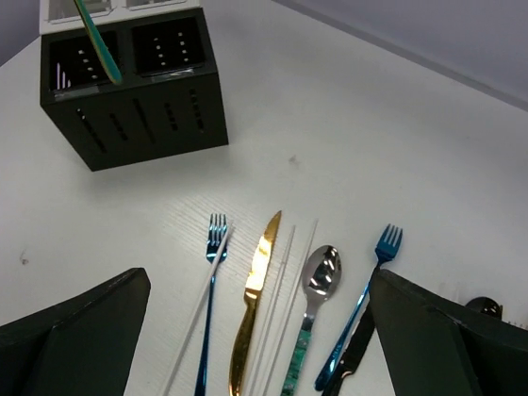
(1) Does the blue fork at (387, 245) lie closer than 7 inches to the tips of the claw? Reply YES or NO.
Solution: NO
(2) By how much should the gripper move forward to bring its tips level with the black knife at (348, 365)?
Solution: ~6.0 centimeters
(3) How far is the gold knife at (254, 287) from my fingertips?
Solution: ~27.6 centimeters
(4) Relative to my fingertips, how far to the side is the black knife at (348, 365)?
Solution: right by 9.5 centimeters
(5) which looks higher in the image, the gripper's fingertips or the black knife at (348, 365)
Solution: the gripper's fingertips
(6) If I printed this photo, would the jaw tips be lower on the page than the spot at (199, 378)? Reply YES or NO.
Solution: NO
